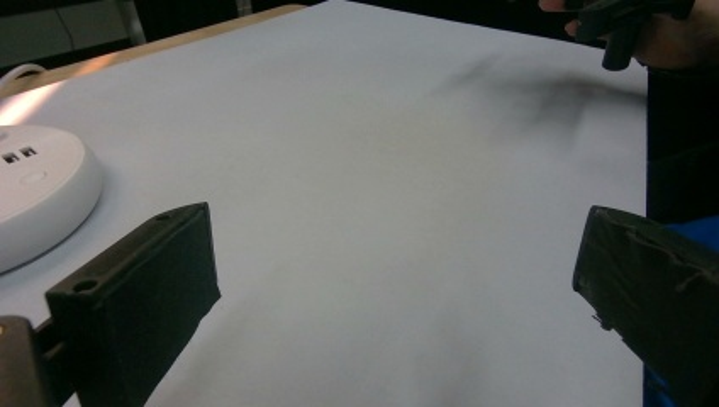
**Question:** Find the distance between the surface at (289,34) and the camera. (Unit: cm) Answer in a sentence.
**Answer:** Seen from the camera, the surface at (289,34) lies at a depth of 49.5 centimeters.

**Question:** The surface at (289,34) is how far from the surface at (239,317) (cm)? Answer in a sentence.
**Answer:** The straight-line distance between the surface at (239,317) and the surface at (289,34) is 43.0 centimeters.

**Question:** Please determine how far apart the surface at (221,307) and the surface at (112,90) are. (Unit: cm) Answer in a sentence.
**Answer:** The vector from the surface at (221,307) to the surface at (112,90) has a length of 28.7 centimeters.

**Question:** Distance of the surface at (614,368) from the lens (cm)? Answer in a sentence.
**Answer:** Seen from the camera, the surface at (614,368) lies at a depth of 16.4 centimeters.

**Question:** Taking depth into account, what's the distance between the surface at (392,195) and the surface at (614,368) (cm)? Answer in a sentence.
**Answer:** The surface at (392,195) and the surface at (614,368) are 14.8 centimeters apart.

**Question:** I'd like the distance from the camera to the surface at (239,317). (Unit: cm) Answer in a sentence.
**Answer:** From the lens, the surface at (239,317) is about 17.3 centimeters away.

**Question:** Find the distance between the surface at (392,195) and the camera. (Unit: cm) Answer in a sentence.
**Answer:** The surface at (392,195) has a depth from the camera of 24.8 centimeters.

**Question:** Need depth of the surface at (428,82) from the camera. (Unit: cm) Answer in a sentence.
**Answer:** The photo places the surface at (428,82) at a depth of 39.6 centimeters.

